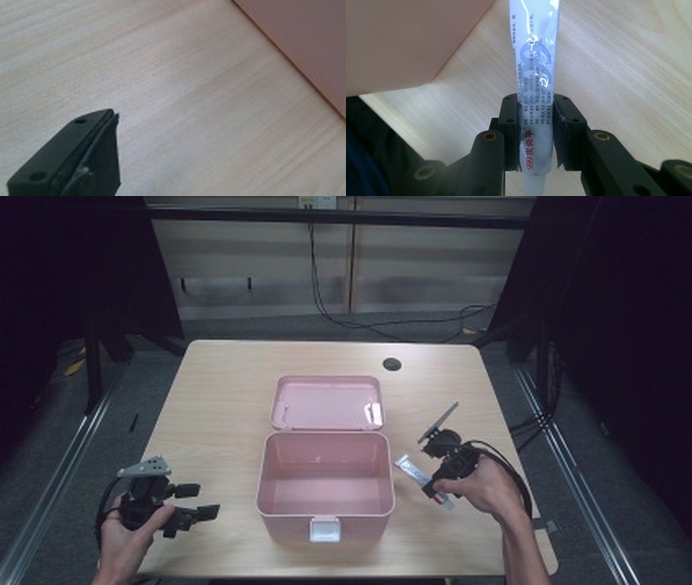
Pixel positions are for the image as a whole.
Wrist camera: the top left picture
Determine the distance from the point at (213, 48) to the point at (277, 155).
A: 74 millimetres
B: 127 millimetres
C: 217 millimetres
A
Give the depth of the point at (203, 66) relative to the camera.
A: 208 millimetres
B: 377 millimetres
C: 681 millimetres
A
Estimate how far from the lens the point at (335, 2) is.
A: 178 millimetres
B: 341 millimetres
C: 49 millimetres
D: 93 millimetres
A
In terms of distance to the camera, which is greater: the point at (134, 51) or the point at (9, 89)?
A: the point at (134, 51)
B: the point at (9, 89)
A
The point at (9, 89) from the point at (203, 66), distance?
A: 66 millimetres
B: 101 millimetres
B
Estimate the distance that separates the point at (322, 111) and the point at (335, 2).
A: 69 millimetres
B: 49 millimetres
A
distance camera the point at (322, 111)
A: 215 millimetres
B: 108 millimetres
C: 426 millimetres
A
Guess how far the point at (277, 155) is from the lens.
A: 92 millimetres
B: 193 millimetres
B
